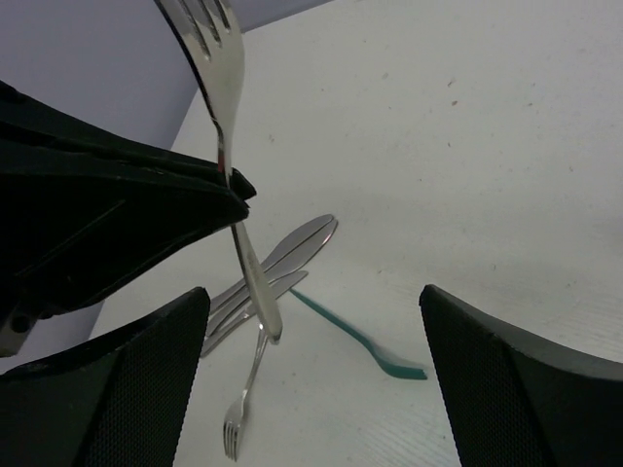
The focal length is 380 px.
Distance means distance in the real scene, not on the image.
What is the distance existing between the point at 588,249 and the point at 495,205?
75 millimetres

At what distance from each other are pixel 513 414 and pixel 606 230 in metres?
0.245

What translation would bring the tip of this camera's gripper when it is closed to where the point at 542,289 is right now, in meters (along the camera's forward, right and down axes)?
(0.125, 0.163, 0.018)

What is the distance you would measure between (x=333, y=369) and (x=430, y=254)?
0.454ft

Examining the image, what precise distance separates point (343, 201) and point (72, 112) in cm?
54.2

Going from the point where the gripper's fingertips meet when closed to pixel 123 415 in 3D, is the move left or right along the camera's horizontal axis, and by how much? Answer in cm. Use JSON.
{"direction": "left", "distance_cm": 4.1}

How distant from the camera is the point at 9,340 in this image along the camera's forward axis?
0.420 feet

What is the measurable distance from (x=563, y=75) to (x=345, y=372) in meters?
0.318

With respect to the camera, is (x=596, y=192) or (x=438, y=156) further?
(x=438, y=156)

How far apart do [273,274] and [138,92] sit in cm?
52.0

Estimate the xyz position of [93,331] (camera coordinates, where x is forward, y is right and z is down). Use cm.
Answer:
(69.1, -41.1, 16.7)

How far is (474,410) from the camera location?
100 millimetres

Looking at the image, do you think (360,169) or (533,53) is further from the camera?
(360,169)

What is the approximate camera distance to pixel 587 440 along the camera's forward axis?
0.061 meters

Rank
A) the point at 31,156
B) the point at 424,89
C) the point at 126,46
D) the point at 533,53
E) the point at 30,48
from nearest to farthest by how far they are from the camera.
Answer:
the point at 31,156 < the point at 533,53 < the point at 424,89 < the point at 30,48 < the point at 126,46

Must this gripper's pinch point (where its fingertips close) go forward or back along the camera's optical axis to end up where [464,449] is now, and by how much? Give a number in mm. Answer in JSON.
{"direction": "back", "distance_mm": 42}

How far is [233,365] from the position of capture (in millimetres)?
437

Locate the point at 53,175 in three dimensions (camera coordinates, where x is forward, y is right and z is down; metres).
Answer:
(0.105, -0.074, -0.018)

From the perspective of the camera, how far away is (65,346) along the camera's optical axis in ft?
2.321

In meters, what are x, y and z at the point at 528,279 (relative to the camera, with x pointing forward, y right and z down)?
(0.282, 0.155, 0.030)

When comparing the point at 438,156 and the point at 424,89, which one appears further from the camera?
the point at 424,89

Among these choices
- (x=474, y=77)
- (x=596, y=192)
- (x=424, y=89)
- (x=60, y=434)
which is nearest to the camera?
(x=60, y=434)

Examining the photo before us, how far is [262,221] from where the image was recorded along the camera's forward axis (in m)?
0.496

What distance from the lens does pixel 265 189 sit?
0.515m

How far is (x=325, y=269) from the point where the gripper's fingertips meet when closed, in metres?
0.255

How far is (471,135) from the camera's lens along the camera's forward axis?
353mm

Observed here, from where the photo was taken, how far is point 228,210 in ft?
0.402
